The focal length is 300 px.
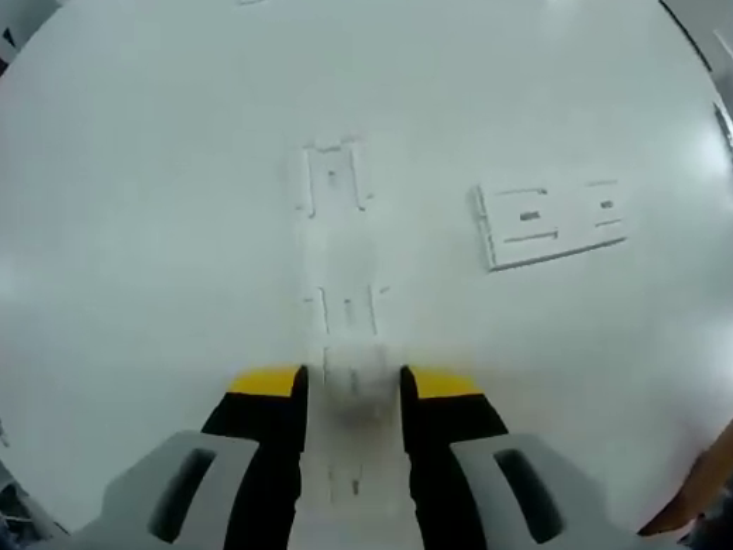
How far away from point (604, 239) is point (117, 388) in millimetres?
308

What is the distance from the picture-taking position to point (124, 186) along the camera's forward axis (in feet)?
0.457

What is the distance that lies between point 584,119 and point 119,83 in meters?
0.362

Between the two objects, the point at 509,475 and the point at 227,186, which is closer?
the point at 509,475

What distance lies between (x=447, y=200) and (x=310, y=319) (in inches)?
3.30

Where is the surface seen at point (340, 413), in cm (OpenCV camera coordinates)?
(-1.1, 6.5, 13.0)

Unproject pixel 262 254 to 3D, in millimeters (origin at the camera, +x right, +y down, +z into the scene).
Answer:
(-49, -9, 135)

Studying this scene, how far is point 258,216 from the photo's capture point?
5.37 inches

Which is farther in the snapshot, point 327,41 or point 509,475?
point 327,41

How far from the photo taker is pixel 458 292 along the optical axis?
0.133 metres

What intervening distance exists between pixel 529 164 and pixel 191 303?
0.632 ft

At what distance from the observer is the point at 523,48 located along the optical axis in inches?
5.59

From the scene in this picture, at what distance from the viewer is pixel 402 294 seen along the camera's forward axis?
5.24 inches

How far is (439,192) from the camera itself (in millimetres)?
136

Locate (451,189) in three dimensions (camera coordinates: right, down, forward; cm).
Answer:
(4.1, -4.0, 13.6)

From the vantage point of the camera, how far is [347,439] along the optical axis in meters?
0.129

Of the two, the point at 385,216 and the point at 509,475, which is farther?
the point at 385,216

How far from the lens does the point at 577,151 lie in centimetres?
13.7

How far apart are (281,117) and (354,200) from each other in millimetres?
64

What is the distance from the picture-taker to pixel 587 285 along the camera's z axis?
13.2cm

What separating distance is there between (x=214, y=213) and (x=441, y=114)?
0.130 metres
